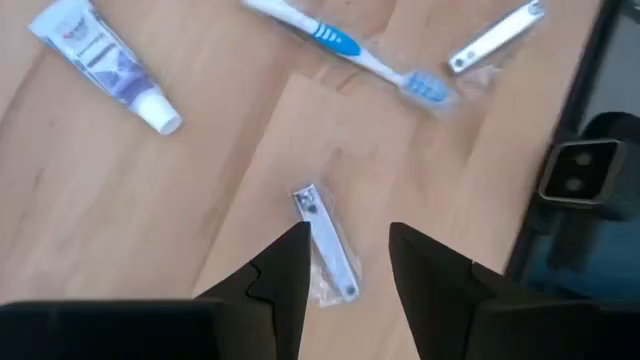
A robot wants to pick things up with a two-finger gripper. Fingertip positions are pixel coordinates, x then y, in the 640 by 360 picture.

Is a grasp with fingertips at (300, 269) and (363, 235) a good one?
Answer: Yes

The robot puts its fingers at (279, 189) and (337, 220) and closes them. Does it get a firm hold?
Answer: No

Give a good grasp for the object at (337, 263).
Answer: [[301, 259], [354, 228]]

